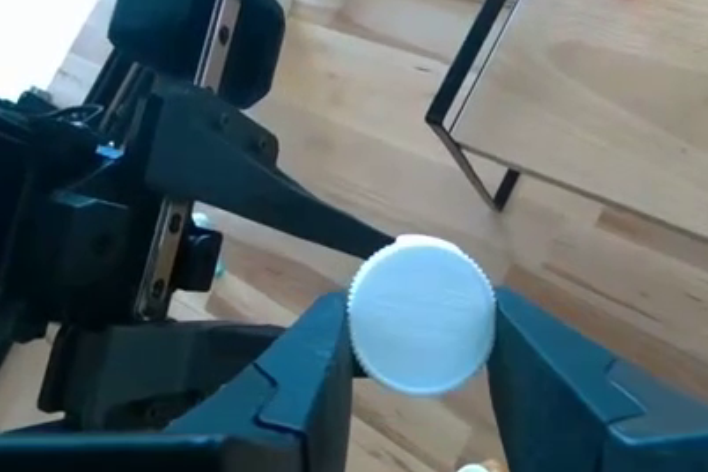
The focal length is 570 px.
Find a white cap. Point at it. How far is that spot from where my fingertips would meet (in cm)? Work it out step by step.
Where the fingertips would meet: pixel (422, 313), depth ≈ 10.9 cm
White cap: pixel (420, 293), depth ≈ 9.8 cm
Ahead = object depth - fingertip depth = 9.8 - 10.9 = -1.1 cm
Right of the fingertips ≈ -0.1 cm
Down from the fingertips ≈ -0.5 cm
Distance = √(ahead² + right² + down²) = √((-1.1)² + (-0.1)² + (-0.5)²) = 1.2 cm
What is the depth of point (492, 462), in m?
0.421
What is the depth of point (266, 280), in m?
0.546
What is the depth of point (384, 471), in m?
0.452
